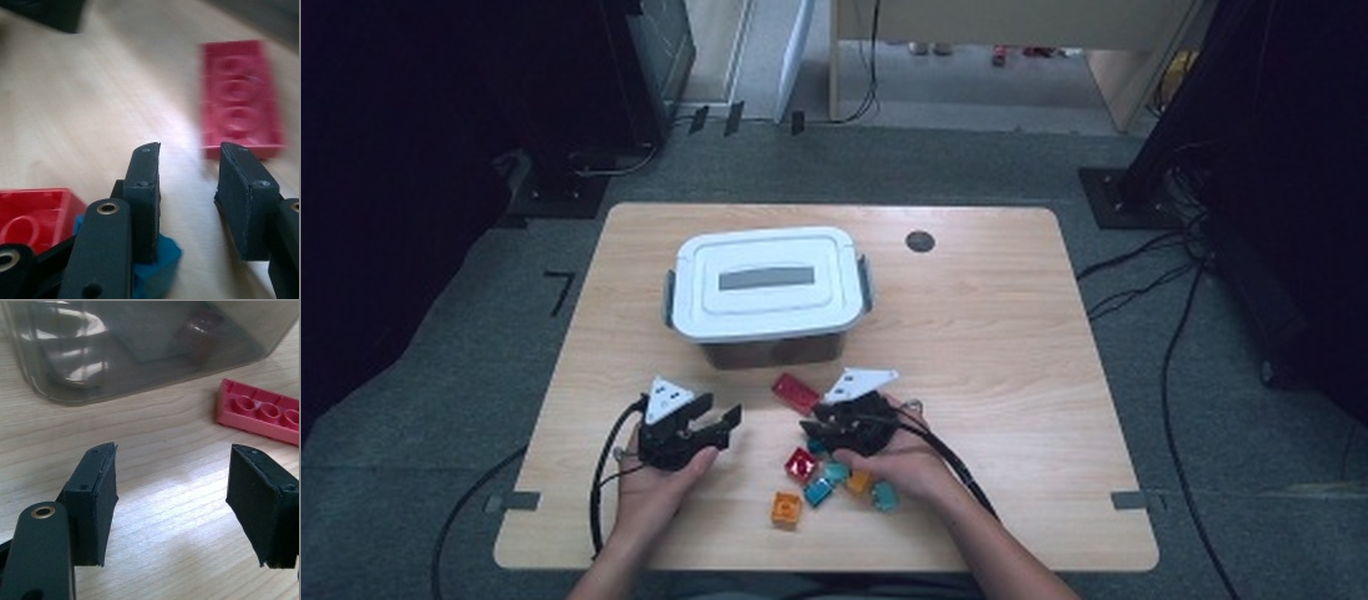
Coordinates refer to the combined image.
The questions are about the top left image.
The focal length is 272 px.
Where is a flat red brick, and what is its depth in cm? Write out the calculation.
Location: (241, 94)
Edge pixels: (202, 100), (277, 100)
Size in the image = 277 - 202 = 75 px
True size ≈ 3.4 cm
Distance from the camera = focal length × true size / size in the image = 272 × 3.4 / 75 = 12.3 cm
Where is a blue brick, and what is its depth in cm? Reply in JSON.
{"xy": [160, 262], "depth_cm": 7.4}
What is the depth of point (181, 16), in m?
0.177
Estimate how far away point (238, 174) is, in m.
0.070
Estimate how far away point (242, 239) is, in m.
0.067
